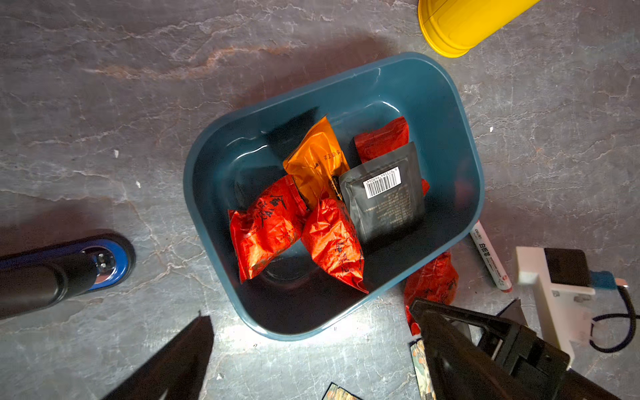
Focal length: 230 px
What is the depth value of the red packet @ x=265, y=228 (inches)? About 7.1 in.
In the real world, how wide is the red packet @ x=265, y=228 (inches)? About 1.7 in.
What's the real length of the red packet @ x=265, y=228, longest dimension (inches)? About 2.7 in.
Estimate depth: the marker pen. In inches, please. About 11.3 in.
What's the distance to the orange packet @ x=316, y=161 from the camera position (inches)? About 7.8 in.
